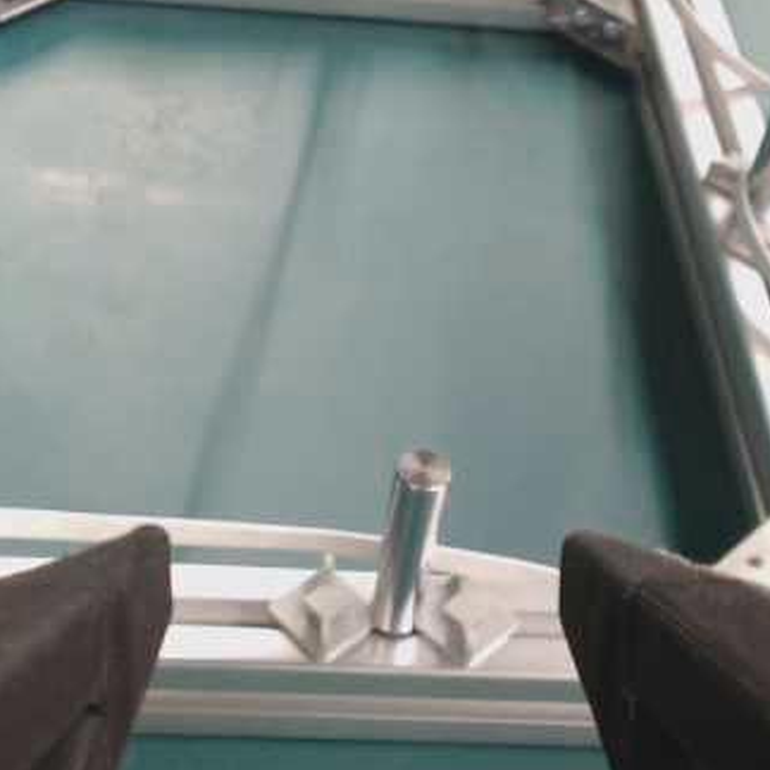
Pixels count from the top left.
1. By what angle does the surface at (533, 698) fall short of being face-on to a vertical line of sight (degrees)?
89 deg
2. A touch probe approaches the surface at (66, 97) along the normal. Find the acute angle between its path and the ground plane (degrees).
90 deg
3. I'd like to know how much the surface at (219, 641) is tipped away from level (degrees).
15 deg
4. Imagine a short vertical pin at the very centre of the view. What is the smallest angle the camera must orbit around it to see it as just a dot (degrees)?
46 deg
